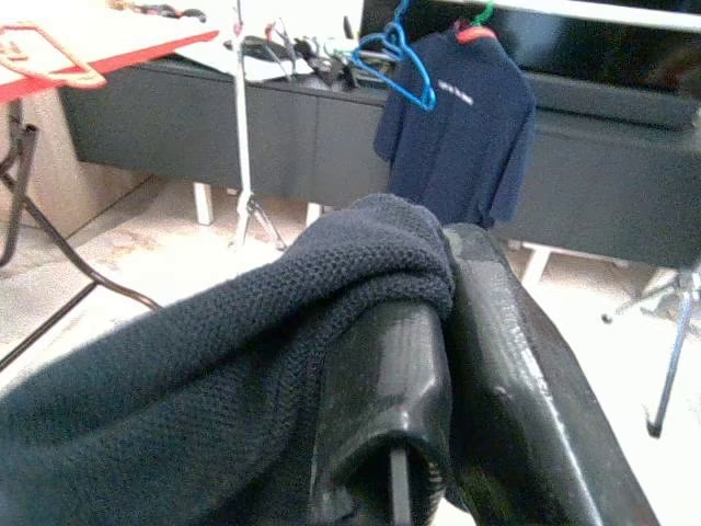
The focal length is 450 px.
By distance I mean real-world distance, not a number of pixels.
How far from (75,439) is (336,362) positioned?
0.129 ft

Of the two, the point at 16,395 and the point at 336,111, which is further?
the point at 336,111

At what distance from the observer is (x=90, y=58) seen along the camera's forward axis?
62.1 centimetres

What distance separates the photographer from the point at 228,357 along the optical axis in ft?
0.213

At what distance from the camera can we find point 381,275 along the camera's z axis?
0.214ft

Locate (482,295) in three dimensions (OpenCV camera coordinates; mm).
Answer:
(20, 6, 69)

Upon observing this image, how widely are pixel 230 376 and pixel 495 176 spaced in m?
0.862

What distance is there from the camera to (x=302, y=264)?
6.4cm

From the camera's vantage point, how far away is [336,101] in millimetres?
1117

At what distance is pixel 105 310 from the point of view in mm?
1129

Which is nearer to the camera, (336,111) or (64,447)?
(64,447)

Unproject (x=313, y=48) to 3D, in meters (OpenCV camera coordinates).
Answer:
(-0.113, -0.632, 1.345)

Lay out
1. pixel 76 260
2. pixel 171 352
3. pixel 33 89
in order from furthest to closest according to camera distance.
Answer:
pixel 76 260 → pixel 33 89 → pixel 171 352

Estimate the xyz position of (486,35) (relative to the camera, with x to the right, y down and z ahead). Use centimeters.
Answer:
(24.9, -40.7, 81.2)

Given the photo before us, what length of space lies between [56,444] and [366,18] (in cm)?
135.5

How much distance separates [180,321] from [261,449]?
0.076ft

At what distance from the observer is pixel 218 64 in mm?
1124

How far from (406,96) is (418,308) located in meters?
0.944

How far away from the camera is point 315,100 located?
3.692ft

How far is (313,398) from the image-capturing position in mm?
66

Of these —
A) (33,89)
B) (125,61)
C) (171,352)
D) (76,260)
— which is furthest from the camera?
(76,260)

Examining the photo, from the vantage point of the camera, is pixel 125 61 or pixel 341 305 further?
pixel 125 61

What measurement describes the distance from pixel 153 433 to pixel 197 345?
15mm
